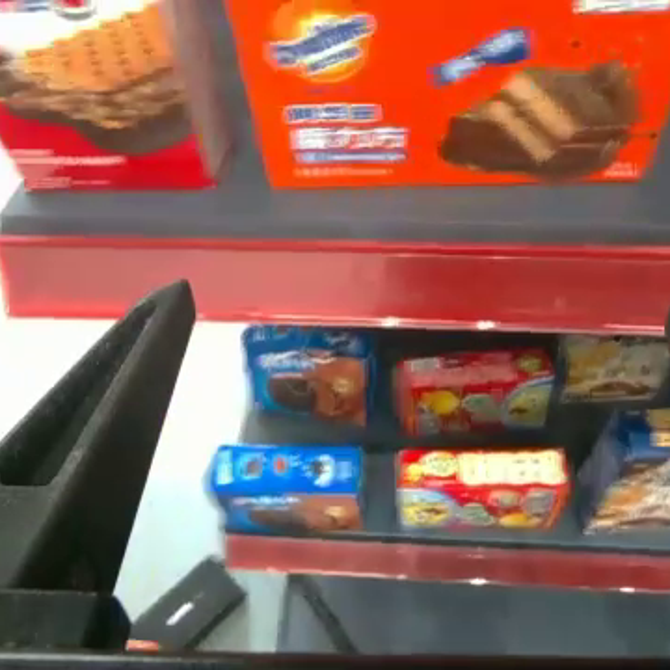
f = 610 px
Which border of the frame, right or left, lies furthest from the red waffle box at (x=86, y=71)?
Right
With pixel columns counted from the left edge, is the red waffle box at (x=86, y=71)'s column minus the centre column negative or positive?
Negative
